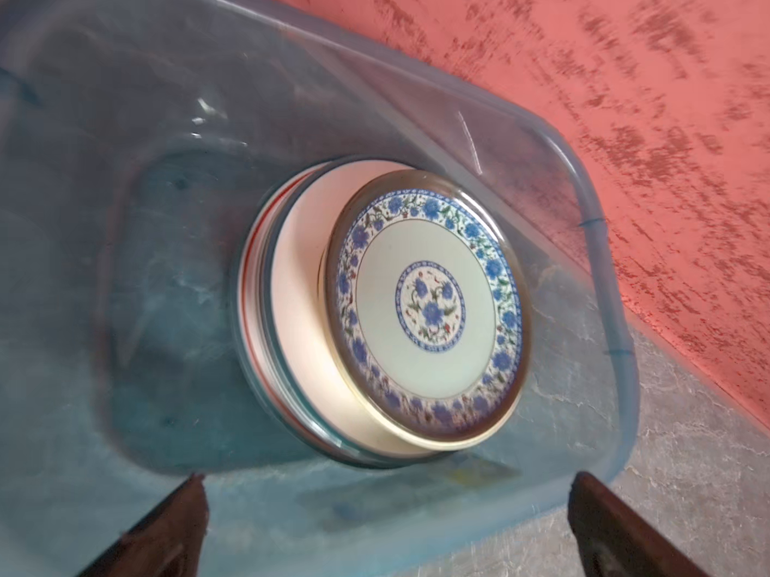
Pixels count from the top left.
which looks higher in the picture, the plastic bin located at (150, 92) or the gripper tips the plastic bin located at (150, 92)
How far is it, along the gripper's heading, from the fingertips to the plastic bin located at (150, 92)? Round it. 8 inches
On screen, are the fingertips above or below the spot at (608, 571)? above
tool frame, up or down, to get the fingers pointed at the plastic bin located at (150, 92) up
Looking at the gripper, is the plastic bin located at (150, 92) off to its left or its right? left
